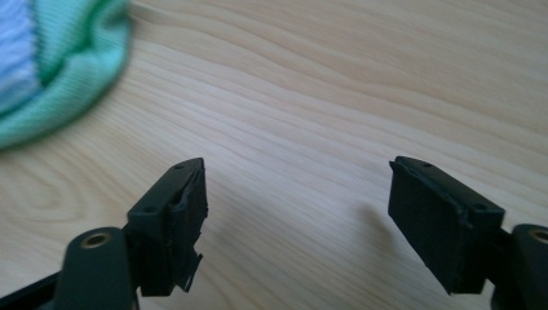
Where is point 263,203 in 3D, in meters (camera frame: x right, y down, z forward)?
(-0.004, 0.020, 0.115)

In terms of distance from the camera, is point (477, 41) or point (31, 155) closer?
point (31, 155)

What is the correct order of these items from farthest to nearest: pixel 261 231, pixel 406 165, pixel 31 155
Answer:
pixel 31 155 > pixel 261 231 > pixel 406 165

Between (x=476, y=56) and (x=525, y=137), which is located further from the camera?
(x=476, y=56)

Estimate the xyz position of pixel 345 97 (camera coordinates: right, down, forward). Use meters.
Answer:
(0.036, -0.029, 0.140)

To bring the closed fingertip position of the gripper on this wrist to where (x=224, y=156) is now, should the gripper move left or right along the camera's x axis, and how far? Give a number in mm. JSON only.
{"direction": "left", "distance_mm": 31}

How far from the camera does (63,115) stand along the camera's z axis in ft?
0.44

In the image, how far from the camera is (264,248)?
106 mm

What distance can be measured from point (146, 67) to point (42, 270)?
10.7cm

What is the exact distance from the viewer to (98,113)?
0.464 feet

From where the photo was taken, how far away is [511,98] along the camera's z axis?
136 mm

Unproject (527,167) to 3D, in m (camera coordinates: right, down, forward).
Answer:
(0.108, 0.005, 0.119)

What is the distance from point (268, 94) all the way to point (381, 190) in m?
0.07

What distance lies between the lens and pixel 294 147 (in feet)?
0.42

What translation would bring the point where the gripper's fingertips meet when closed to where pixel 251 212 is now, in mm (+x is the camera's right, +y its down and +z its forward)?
(-18, 17, 1)

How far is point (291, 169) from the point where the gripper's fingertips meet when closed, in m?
0.01

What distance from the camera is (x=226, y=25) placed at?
17.2 centimetres

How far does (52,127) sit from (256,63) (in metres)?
0.11

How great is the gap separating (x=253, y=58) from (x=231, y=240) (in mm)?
99

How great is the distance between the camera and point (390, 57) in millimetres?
153

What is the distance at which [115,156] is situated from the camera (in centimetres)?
12.8

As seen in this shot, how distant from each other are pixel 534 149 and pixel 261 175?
0.12m

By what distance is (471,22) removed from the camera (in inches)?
6.47

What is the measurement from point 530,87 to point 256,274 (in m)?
0.16

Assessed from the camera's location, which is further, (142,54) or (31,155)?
(142,54)

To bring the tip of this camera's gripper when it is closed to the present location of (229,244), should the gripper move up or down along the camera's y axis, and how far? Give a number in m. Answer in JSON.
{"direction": "down", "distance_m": 0.028}

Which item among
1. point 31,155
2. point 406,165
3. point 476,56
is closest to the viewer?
point 406,165
